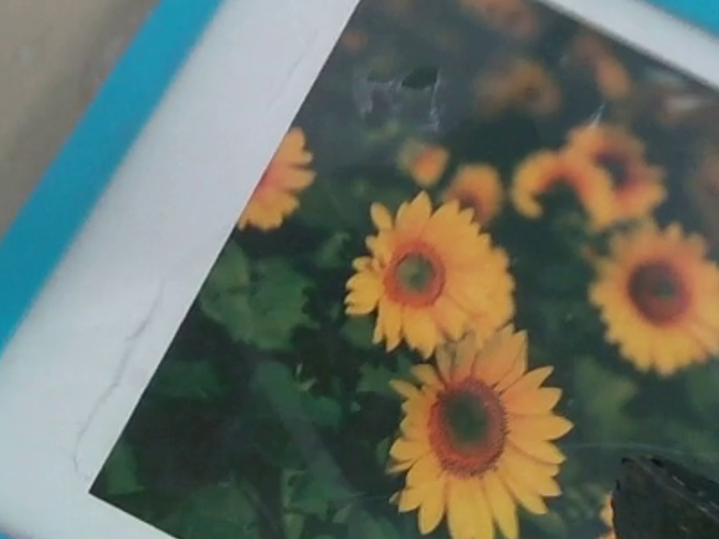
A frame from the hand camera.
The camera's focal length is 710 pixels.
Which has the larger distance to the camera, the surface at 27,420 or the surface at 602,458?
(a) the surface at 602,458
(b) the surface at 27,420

(a) the surface at 602,458

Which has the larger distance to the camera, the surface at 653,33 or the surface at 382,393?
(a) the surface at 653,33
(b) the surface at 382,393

(a) the surface at 653,33

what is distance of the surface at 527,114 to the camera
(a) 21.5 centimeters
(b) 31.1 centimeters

(b) 31.1 centimeters

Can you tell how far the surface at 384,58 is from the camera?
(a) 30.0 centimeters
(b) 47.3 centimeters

(a) 30.0 centimeters

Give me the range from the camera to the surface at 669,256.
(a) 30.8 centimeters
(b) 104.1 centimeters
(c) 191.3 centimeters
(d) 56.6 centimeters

(a) 30.8 centimeters

